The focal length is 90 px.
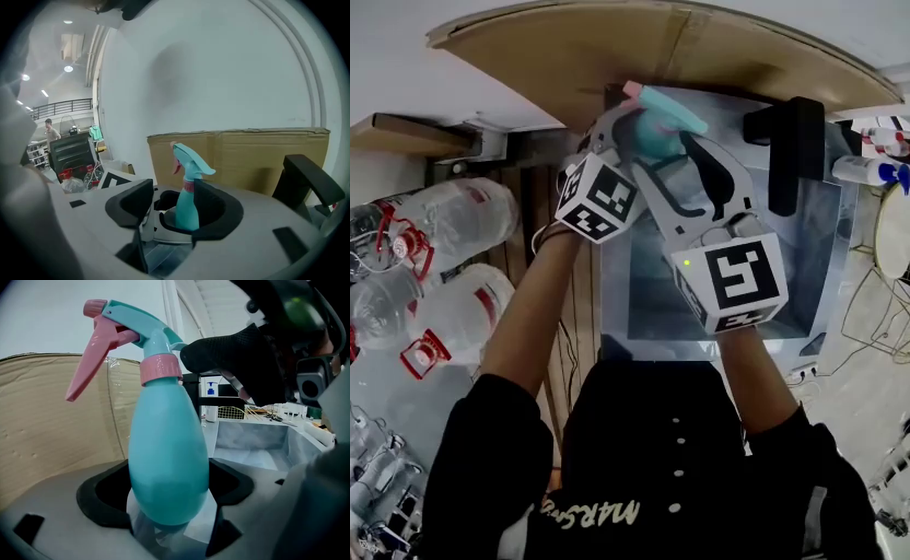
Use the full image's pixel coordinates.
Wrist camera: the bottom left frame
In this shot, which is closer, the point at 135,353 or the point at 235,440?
the point at 135,353

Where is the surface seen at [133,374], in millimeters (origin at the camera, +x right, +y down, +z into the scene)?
(-88, -98, 168)

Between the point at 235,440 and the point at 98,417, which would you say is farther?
the point at 235,440

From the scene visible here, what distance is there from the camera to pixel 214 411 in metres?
0.391

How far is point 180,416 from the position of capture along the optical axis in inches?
2.53

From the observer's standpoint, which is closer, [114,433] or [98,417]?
[98,417]

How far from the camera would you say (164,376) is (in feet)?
0.214

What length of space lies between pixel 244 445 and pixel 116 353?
0.577 meters

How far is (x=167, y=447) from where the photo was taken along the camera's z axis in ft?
0.196

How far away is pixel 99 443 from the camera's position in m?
0.119

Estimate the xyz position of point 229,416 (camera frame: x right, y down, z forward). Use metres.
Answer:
(0.797, -0.047, 1.221)

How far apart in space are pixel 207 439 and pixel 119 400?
24.7 cm

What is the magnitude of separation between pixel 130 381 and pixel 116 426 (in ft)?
0.312

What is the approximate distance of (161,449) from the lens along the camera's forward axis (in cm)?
6.0

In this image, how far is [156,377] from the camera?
6.5cm

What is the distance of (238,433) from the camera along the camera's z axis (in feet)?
1.254

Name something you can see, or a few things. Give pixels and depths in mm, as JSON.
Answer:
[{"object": "teal pear-shaped plastic spray bottle", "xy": [169, 454], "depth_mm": 60}]

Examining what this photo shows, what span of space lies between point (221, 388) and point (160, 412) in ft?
4.823
